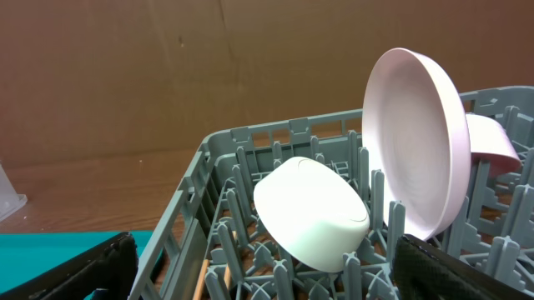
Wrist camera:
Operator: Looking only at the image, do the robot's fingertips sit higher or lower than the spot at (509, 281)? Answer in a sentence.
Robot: The robot's fingertips are higher in the image.
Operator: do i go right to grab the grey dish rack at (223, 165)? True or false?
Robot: false
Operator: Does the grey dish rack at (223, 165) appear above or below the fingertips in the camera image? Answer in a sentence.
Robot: The grey dish rack at (223, 165) appears above the fingertips in the camera image.
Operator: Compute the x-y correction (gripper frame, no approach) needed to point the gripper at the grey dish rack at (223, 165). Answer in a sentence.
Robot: Aligning the claw with the grey dish rack at (223, 165) in the gripper's own frame takes 70 millimetres left and 137 millimetres down.
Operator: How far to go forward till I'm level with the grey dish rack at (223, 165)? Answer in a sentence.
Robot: The approach depth from the fingertips to the grey dish rack at (223, 165) is about 319 millimetres.
